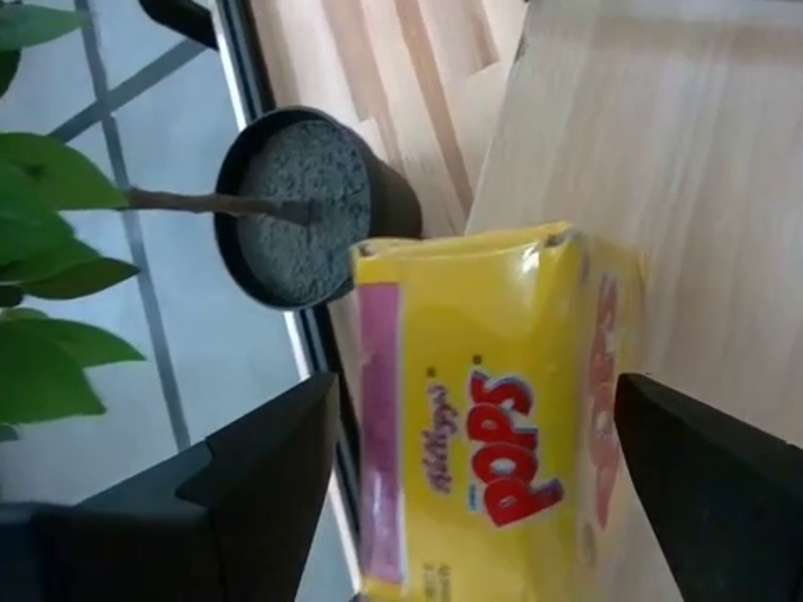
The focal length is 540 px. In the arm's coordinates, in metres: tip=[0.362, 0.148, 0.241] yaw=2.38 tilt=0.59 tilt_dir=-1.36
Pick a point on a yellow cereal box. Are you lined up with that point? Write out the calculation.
Yellow cereal box: at (484, 425)
Where the gripper would land: (485, 400)
Gap right in the image ≈ 0.010 m
Gap up in the image ≈ 0.001 m
Image right, in the arm's axes = (cos(yaw), sin(yaw)) = (cos(2.38), sin(2.38)) = (-0.724, 0.690)
Image up, in the arm's axes = (-sin(yaw), cos(yaw)) = (-0.690, -0.724)
Move = gap right * image right + gap up * image up = 0.010 * (-0.724, 0.690) + 0.001 * (-0.690, -0.724) = (-0.008, 0.006) m
New position = tip + move = (0.362, 0.148) + (-0.008, 0.006) = (0.354, 0.154) m
Length of the move = sqrt((-0.008)^2 + 0.006^2) = 0.010 m
Lined up (within 0.02 m)? 0.010 < 0.02, so yes
